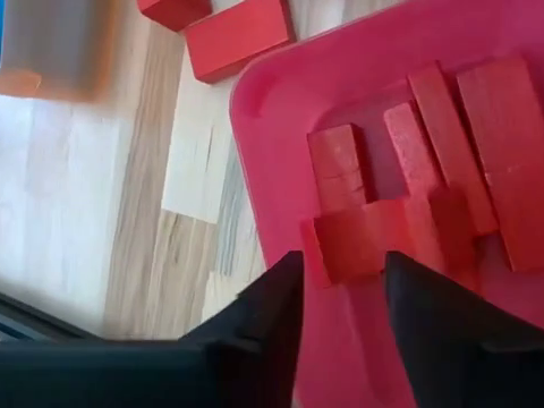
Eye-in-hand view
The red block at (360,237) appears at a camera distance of 15 cm.
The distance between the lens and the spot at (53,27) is 23 cm.
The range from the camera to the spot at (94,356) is 4 cm.
